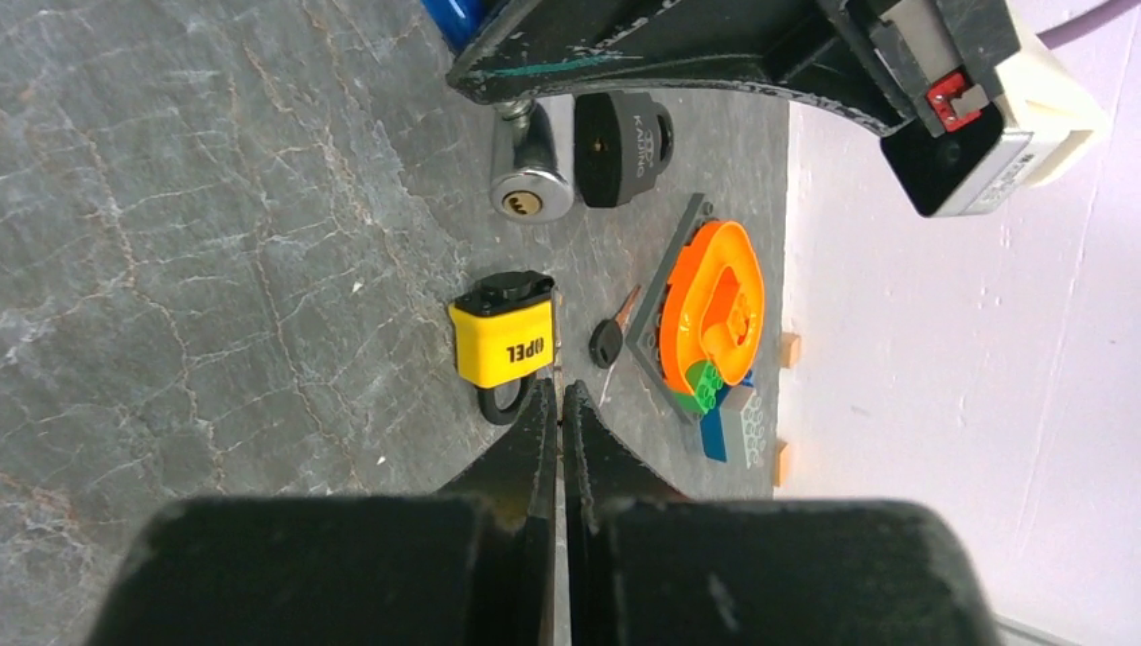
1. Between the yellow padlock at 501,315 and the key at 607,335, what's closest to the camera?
yellow padlock
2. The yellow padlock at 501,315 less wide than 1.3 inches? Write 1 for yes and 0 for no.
0
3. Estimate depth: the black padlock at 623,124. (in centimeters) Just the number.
28.7
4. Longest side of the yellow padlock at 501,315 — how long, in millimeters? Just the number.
73
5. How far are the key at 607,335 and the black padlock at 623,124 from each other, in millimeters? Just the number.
121
